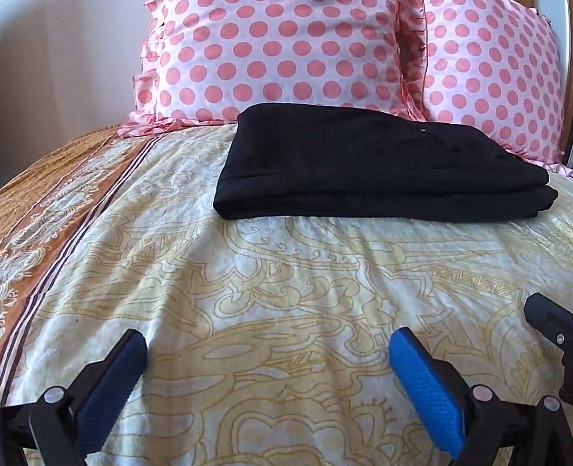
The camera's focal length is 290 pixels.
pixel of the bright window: Not in this picture
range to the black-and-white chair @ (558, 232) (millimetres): Not found
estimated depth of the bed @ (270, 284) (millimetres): 145
